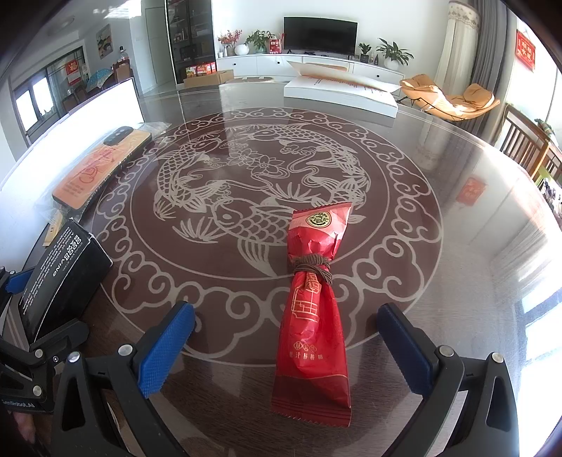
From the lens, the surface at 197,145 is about 22 centimeters away.
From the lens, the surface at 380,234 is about 15 centimeters away.
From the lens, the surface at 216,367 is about 10 centimeters away.
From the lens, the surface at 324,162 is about 20 centimeters away.
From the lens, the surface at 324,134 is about 24 centimeters away.
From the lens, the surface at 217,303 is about 12 centimeters away.
